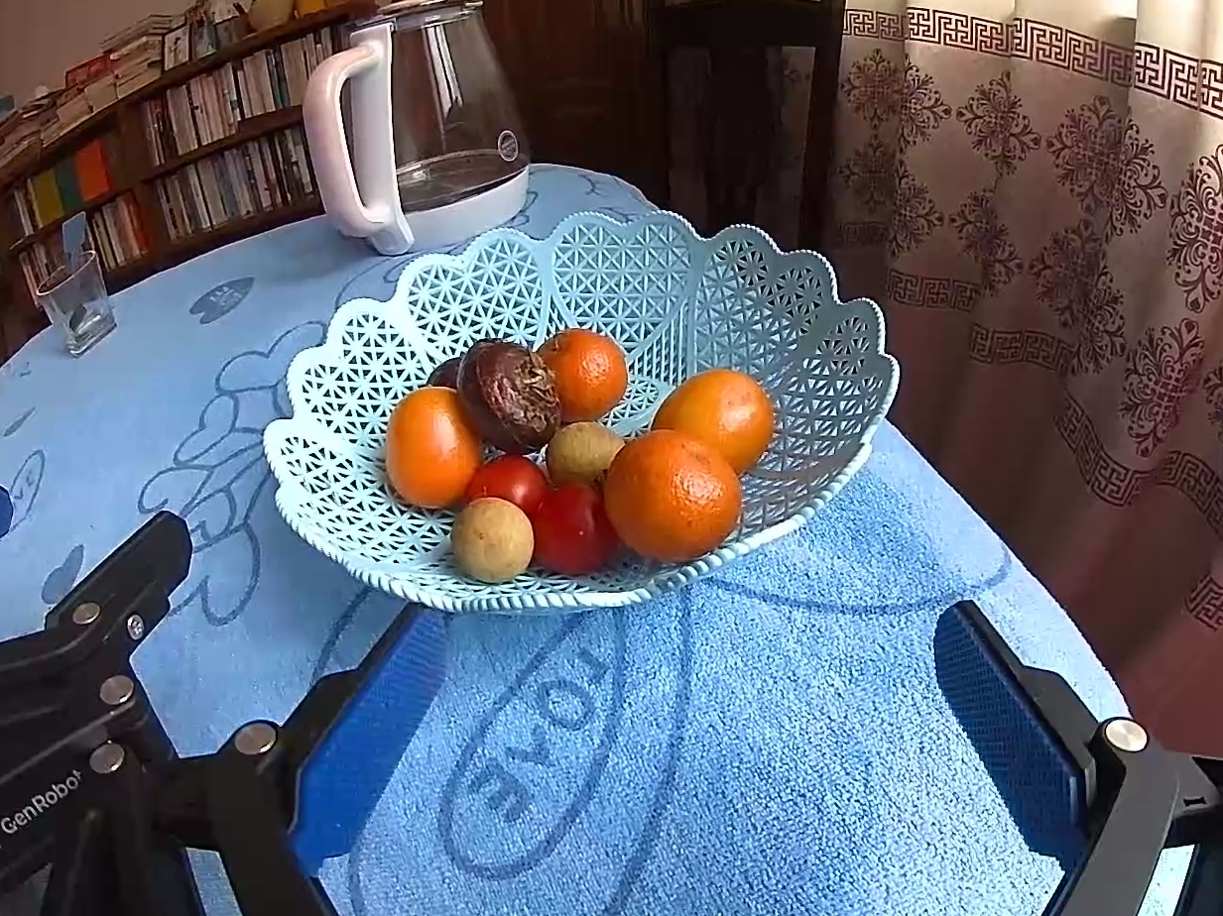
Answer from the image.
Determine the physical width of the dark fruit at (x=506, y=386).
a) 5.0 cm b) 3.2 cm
b)
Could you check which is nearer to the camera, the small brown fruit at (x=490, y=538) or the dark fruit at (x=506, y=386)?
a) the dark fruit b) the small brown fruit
b)
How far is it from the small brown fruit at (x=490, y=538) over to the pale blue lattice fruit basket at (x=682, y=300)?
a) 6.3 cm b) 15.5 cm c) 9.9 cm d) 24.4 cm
b)
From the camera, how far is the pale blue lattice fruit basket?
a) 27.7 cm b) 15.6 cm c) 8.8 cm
a)
